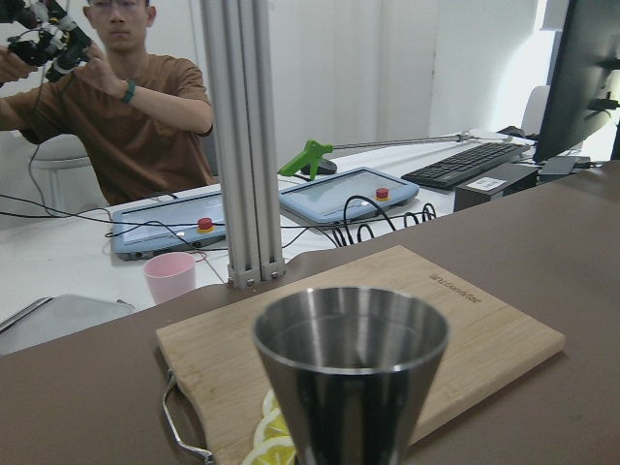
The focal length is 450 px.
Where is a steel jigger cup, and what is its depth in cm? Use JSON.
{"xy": [334, 404], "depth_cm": 17.4}
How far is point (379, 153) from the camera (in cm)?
141.2
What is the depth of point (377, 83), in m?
2.549
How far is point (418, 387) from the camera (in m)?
0.186
